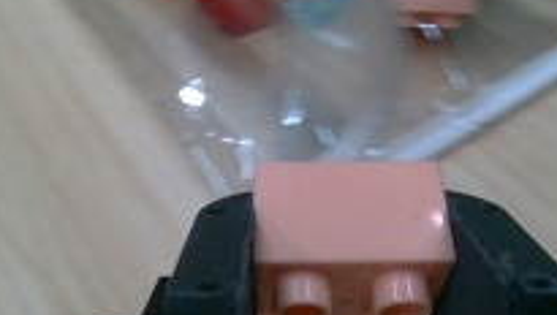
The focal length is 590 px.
Euclidean the point at (335, 289)–the point at (39, 278) (centimetres):
11
lens-to-pink brick located at (349, 234) distance (centimetres):
8
sensor-to-point at (207, 20) distance (centimetres):
24
the point at (229, 310) distance to camera (centimetres):
7
further back: the point at (267, 85) or the point at (376, 188):
point at (267, 85)
the point at (259, 262) camera depth (centimetres):
8
